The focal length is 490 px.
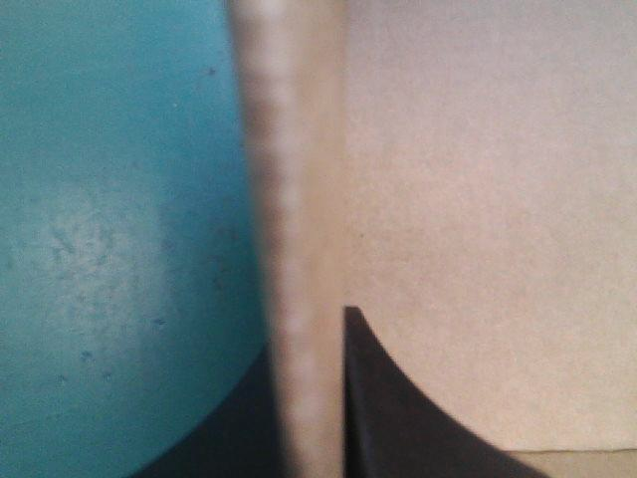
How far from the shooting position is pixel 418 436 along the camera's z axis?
6.7 cm

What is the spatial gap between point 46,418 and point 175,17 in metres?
0.148

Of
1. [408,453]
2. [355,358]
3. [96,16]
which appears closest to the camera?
[408,453]

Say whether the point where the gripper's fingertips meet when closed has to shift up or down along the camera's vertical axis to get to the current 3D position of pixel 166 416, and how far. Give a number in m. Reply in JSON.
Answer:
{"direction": "down", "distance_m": 0.041}

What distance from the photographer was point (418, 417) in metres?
0.072

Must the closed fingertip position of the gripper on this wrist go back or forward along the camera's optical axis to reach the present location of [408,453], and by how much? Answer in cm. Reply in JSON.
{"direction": "back", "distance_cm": 5.8}

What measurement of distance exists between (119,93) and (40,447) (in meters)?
0.132

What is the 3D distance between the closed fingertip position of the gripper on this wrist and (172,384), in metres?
0.082

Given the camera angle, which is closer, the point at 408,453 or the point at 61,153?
the point at 408,453

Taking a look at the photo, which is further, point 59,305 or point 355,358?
point 59,305

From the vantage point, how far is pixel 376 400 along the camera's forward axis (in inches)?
3.02

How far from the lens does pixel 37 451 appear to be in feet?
0.598

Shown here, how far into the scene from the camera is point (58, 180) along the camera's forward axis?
6.48 inches

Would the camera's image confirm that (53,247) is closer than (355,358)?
No

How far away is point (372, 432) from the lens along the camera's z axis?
0.068m

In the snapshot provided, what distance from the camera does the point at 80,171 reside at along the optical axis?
164 millimetres

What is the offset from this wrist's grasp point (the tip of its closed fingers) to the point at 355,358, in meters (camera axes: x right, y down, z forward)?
(0.006, -0.005, -0.030)

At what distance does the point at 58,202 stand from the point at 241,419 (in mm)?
124

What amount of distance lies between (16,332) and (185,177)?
82 mm

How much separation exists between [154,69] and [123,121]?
0.020 metres

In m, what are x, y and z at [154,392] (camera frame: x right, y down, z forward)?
(-0.057, 0.064, 0.177)

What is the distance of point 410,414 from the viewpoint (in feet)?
0.238

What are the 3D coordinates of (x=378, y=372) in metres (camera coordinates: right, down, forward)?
(0.011, 0.027, 0.086)

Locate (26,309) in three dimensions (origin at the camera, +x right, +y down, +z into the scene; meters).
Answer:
(-0.101, 0.033, 0.175)

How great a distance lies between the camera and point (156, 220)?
0.166 meters

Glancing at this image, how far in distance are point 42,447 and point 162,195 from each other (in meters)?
0.106

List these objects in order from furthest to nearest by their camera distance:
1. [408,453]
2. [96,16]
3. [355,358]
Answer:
[96,16] > [355,358] > [408,453]
